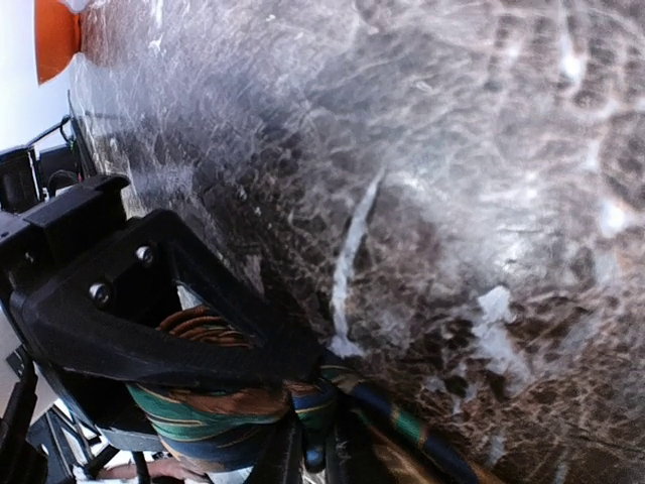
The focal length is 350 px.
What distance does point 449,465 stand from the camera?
65 millimetres

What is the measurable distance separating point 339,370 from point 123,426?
81 mm

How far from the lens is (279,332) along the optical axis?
0.10m

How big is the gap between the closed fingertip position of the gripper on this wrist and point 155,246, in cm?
7.5

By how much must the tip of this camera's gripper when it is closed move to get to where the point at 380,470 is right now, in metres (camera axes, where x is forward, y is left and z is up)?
(-0.035, -0.013, 0.006)

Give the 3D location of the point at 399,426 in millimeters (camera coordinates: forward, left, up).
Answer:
(73, -21, -44)

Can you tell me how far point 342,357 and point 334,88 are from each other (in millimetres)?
68

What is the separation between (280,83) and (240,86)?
0.02 m

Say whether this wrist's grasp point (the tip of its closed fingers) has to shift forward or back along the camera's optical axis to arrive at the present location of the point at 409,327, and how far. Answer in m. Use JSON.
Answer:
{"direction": "back", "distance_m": 0.024}

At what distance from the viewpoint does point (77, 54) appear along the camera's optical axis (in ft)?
1.07

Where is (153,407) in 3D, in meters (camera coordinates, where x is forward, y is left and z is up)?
(0.082, 0.045, -0.046)

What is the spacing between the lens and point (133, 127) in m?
0.18

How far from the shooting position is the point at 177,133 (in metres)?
0.13

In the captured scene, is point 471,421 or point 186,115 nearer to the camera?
point 471,421

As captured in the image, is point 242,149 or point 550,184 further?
point 242,149

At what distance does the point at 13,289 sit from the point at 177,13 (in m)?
0.11

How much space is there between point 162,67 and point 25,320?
0.11 meters

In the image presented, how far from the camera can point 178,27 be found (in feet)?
0.34

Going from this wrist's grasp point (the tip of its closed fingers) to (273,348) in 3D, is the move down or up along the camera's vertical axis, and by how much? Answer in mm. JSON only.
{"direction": "up", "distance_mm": 23}

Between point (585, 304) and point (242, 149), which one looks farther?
point (242, 149)

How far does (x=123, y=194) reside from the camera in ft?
0.81

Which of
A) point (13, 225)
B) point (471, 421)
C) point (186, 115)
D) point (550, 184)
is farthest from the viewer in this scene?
point (186, 115)

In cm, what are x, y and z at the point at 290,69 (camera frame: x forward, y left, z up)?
(7.1, 0.5, 3.9)

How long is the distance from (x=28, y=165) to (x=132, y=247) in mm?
410

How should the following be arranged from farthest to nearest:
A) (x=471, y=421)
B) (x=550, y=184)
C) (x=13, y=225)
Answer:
(x=13, y=225) → (x=471, y=421) → (x=550, y=184)

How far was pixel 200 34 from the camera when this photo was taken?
0.311 feet

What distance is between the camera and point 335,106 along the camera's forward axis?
6.6 cm
